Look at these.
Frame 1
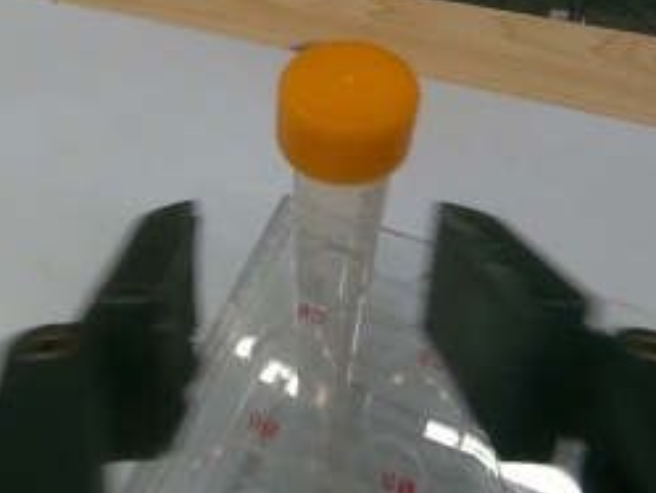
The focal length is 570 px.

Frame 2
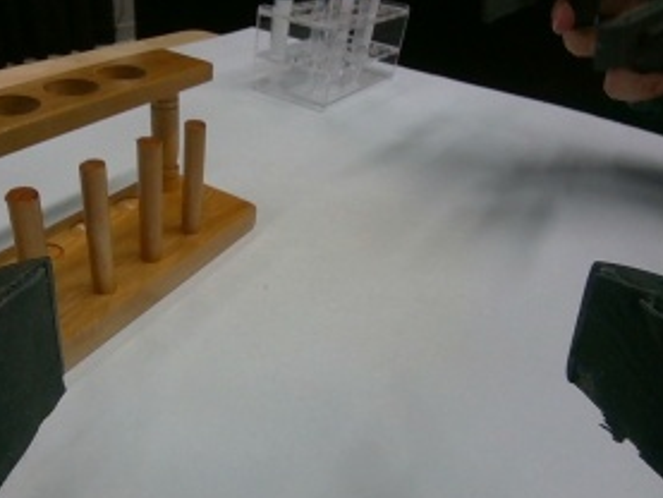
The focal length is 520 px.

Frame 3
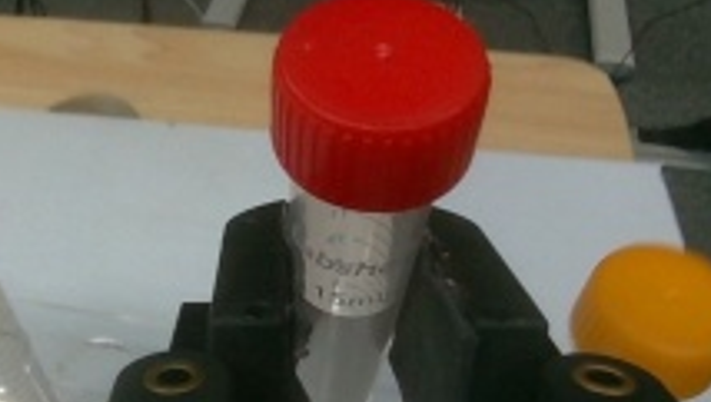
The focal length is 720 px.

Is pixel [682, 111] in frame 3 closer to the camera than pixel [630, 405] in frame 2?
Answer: No
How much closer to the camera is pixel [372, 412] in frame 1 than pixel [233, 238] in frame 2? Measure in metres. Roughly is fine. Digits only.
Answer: 0.10
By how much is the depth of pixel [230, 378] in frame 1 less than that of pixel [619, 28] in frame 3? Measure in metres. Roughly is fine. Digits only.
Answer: 1.24
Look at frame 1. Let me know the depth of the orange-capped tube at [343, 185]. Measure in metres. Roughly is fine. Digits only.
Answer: 0.09
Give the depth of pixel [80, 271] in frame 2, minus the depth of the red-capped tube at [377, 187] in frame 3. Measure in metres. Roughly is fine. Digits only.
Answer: 0.15
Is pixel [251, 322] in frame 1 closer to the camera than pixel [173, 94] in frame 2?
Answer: Yes
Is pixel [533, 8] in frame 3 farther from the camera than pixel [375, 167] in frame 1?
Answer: Yes
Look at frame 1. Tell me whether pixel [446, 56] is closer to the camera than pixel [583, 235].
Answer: No
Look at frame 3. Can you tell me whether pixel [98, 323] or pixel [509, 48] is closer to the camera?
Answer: pixel [98, 323]
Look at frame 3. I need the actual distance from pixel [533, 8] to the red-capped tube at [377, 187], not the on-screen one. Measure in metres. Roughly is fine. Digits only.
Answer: 1.55
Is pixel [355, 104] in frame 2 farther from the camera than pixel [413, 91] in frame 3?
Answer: Yes
